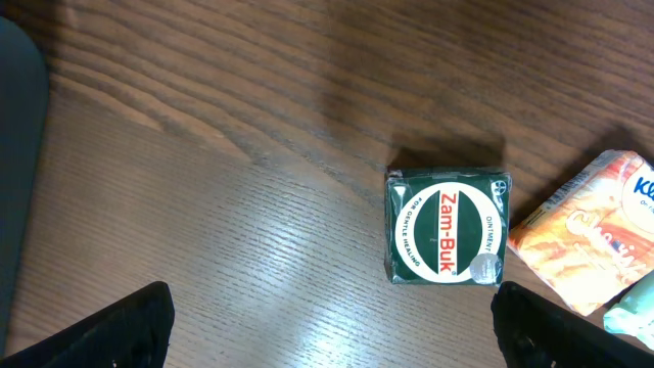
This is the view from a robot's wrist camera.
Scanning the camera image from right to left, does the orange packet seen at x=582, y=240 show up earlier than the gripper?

yes

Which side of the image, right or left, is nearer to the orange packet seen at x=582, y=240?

right

